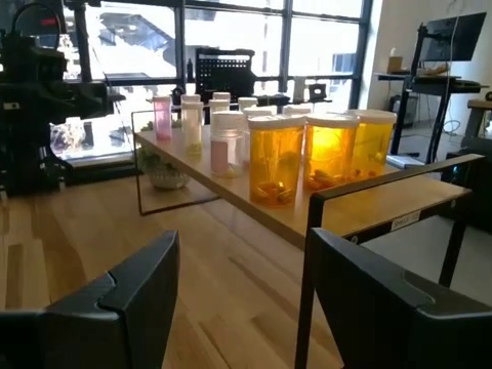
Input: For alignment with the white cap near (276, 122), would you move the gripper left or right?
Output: Right.
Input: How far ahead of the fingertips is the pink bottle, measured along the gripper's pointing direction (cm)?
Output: 42.0cm.
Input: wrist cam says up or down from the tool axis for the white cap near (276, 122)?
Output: Up.
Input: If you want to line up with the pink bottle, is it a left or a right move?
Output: Left.
